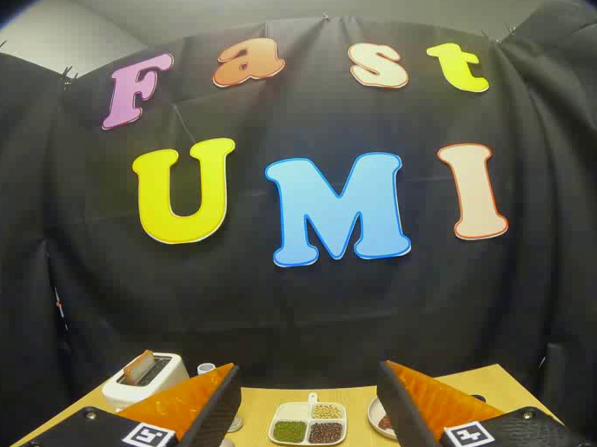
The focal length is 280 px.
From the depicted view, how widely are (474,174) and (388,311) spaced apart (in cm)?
48.3

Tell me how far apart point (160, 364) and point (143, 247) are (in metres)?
0.370

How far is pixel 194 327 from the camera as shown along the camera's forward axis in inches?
27.17

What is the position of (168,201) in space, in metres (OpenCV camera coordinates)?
(-0.350, -0.075, 0.711)

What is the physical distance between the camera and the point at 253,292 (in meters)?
0.689

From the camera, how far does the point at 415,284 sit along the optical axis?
0.660m

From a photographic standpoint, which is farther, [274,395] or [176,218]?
[176,218]

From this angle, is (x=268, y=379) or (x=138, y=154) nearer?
(x=268, y=379)

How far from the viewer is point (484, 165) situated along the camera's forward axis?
650mm

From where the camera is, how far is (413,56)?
0.699 m

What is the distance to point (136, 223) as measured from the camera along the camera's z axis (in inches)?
28.00

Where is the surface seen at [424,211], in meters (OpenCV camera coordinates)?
(0.316, -0.042, 0.670)

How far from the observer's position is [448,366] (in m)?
0.626

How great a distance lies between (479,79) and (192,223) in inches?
39.86

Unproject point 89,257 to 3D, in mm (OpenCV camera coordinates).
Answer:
(-659, 95, 710)

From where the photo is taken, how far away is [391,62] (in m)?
0.701

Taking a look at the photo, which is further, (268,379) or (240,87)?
(240,87)

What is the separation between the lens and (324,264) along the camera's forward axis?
683mm

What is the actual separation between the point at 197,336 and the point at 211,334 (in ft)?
0.144

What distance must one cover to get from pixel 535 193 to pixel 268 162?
757mm

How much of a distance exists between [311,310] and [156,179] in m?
0.581
